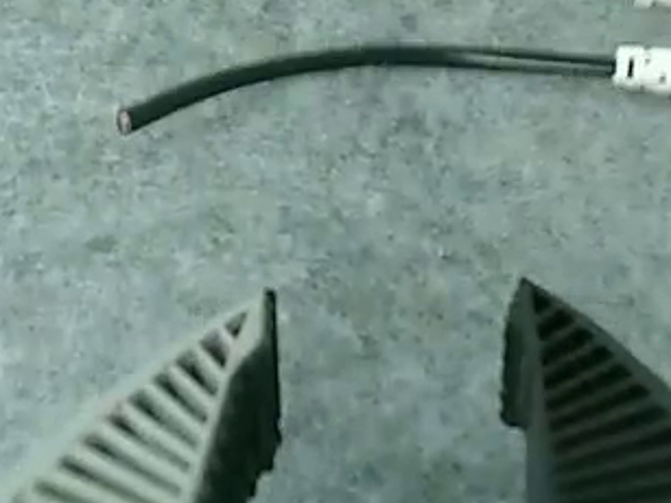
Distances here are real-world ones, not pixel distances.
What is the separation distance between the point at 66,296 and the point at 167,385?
3.79 inches

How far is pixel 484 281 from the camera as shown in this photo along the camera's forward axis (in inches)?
8.10

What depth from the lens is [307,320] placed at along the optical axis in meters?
0.200

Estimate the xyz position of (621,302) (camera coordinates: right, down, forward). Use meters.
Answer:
(0.059, 0.011, 0.205)

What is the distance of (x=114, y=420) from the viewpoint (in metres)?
0.105

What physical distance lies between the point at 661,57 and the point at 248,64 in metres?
0.095

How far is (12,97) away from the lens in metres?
0.224

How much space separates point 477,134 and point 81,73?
92mm

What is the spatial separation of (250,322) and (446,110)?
0.119 meters

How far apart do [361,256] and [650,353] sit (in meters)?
0.061

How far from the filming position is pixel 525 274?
0.207 meters

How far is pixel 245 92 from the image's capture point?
0.743ft

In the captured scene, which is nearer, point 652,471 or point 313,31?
point 652,471

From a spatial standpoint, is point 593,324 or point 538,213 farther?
point 538,213

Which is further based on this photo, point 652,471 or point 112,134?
point 112,134

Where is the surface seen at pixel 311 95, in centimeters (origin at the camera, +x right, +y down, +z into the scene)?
(-0.6, -3.6, 22.7)

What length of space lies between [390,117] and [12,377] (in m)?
0.097

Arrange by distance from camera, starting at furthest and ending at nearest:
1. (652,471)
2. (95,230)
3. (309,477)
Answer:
(95,230), (309,477), (652,471)

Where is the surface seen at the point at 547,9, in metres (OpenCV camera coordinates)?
(0.054, -0.061, 0.243)

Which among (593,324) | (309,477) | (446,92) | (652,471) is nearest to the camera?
(652,471)

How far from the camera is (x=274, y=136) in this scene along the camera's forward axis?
0.725 feet

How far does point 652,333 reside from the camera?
202 mm

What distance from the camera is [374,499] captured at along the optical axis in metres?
0.184
